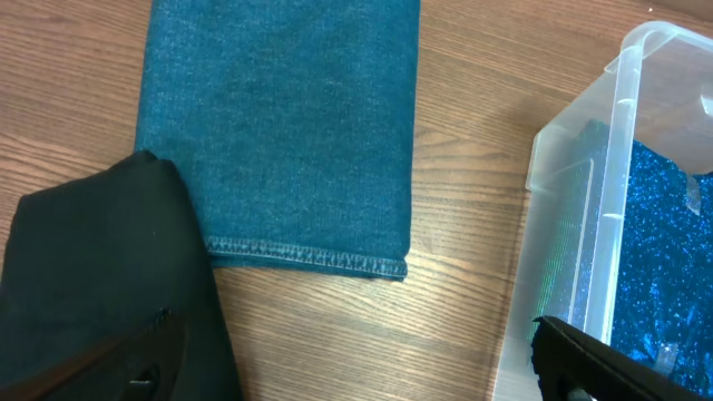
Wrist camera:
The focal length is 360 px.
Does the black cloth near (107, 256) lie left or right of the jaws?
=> left
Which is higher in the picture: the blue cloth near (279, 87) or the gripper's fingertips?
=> the blue cloth near (279, 87)
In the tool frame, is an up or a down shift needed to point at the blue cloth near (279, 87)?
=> up
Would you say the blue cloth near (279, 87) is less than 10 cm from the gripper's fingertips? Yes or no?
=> no
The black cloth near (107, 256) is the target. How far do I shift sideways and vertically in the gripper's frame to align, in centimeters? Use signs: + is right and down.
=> (-16.1, 6.2)
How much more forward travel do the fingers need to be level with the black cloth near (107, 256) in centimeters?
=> 12.1
